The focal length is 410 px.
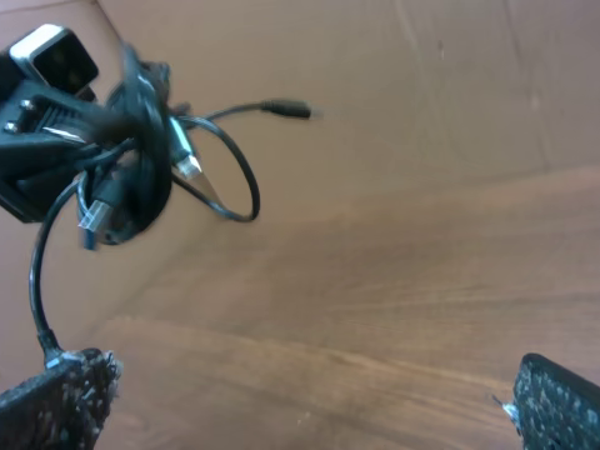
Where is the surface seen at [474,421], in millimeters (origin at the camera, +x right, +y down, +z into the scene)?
(145, 164, 329)

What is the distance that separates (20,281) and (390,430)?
828 millimetres

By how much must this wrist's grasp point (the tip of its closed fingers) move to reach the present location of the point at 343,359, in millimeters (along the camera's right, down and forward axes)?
(46, 121, 373)

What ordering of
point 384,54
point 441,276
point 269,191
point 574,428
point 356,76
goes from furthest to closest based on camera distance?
1. point 269,191
2. point 356,76
3. point 384,54
4. point 441,276
5. point 574,428

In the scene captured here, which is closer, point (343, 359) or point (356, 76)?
point (343, 359)

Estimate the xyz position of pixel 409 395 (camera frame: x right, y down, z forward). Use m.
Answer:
(0.104, 0.163, 0.382)

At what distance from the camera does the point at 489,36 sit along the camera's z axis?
0.532 meters

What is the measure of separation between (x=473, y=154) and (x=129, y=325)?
0.746 m

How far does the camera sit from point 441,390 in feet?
1.206

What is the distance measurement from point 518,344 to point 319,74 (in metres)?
0.545

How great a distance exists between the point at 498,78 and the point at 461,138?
0.353 feet

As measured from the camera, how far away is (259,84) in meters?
0.814

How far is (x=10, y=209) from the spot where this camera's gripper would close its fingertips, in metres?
0.272

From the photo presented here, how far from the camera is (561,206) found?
50.4 cm

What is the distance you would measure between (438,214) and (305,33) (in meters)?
0.379

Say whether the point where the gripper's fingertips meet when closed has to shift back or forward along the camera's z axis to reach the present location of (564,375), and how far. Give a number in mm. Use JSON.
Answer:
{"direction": "back", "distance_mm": 18}

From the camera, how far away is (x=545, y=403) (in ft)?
0.266

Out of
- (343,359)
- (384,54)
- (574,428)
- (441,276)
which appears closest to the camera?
(574,428)

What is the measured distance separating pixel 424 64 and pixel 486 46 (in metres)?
0.093

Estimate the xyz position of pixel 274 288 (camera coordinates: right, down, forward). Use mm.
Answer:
(-43, 107, 697)

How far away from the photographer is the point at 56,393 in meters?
0.076

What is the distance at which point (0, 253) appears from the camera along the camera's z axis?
0.845 m

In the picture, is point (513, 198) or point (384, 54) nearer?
point (513, 198)

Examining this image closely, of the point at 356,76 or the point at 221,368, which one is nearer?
the point at 221,368

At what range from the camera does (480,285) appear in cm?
45.7

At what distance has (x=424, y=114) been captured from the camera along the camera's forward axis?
0.650 meters

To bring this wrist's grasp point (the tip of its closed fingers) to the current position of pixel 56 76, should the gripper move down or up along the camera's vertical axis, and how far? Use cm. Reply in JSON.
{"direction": "up", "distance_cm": 14.2}
